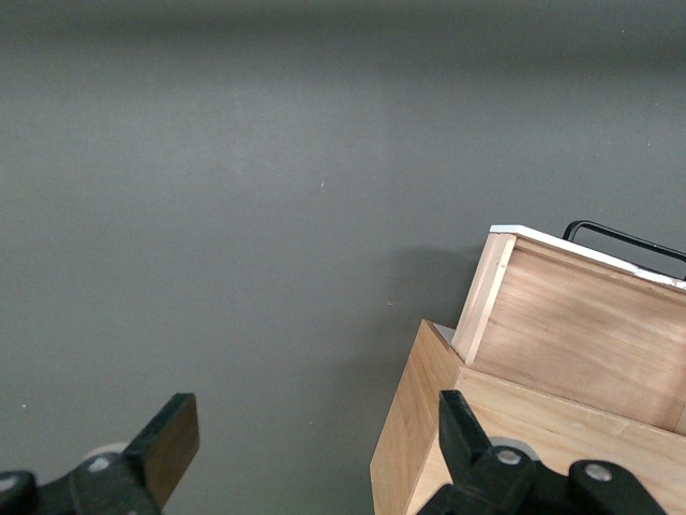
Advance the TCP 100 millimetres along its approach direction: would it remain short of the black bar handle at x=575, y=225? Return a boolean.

true

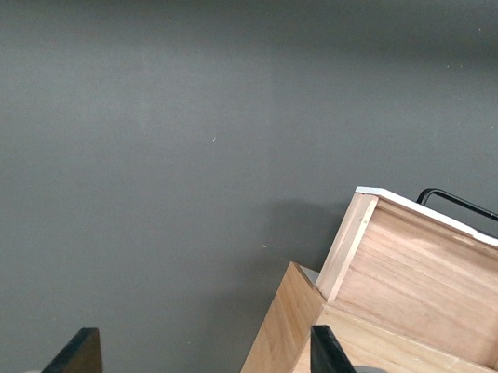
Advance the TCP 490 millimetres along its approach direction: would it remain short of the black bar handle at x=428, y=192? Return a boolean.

false

